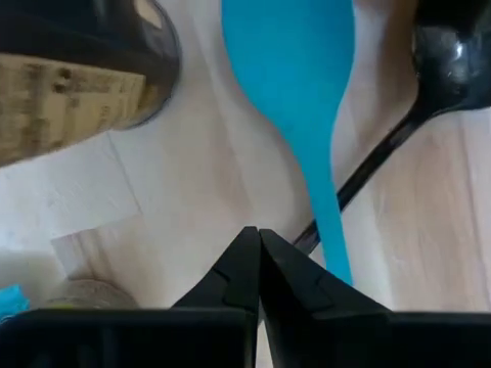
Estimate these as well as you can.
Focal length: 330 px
**Question:** Sliding the black spoon at pixel 458,51 toward the blue spatula at pixel 295,92? Push it left or right, as the camera sees it?
**Answer:** left

**Question:** To stack the black spoon at pixel 458,51 on top of the paper label at pixel 35,83, which way across the picture must the black spoon at pixel 458,51 be moved, right or left?
**Answer:** left

**Question:** After turning this image a quarter turn counterclockwise, is the paper label at pixel 35,83 above or below the blue spatula at pixel 295,92?
**Answer:** below

**Question:** With view-space z negative in front of the camera, would the paper label at pixel 35,83 or the black spoon at pixel 458,51 have a z of smaller magnitude? Answer the paper label at pixel 35,83 or the black spoon at pixel 458,51.
**Answer:** the paper label

